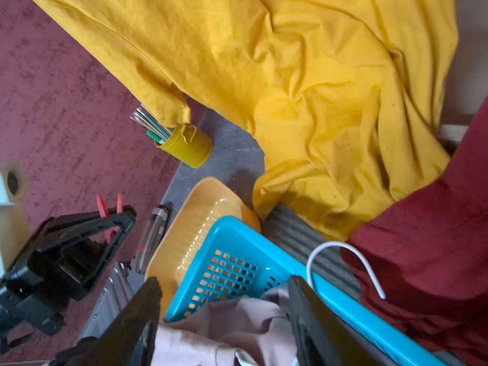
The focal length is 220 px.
Prompt: Is the gap between the fingertips and the yellow tray seen at (213, 202) smaller than 80 cm? Reply YES or NO.
Response: YES.

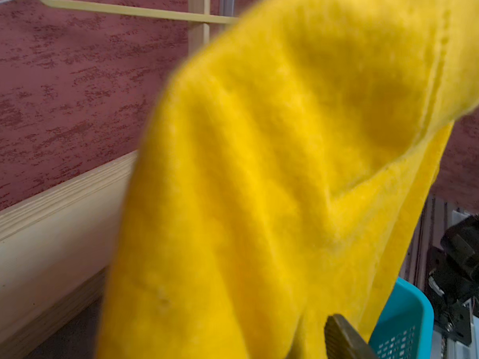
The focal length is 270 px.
Prompt: Is the gap between the fingertips and the yellow t-shirt seen at (299, 129) smaller than 4 cm? Reply YES or NO.
Response: NO.

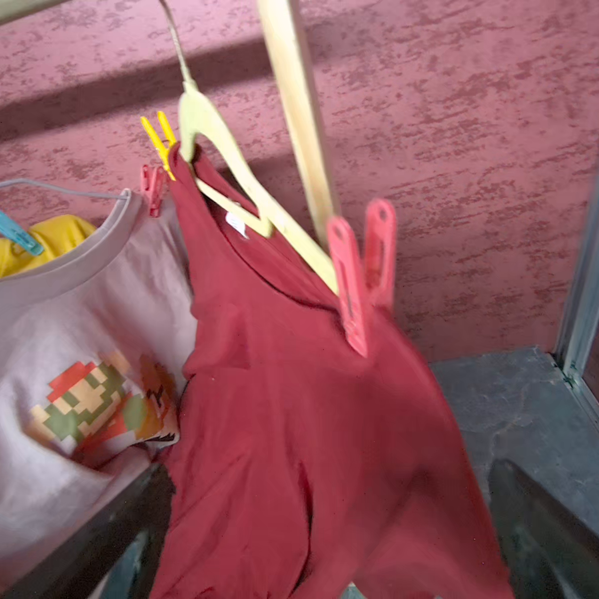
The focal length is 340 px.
Prompt: Is the gap between the fingertips and the yellow clothespin seen at (160, 144) smaller than 20 cm? Reply YES or NO.
Response: NO.

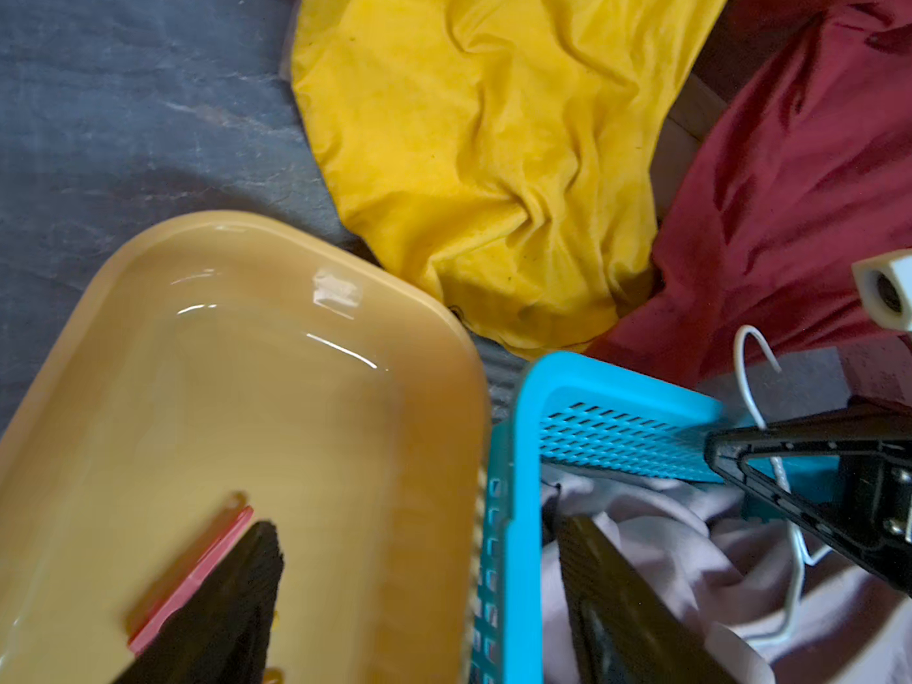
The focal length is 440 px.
Prompt: Is the gap between the fingertips and the yellow tray seen at (250, 364) smaller than 30 cm? Reply YES or NO.
Response: YES.

